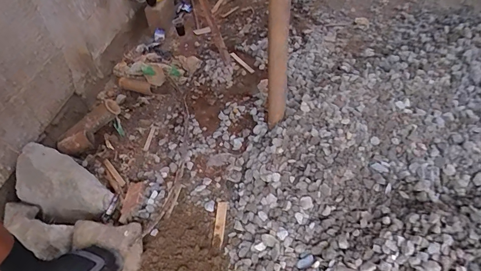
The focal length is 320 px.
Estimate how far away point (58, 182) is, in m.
1.131
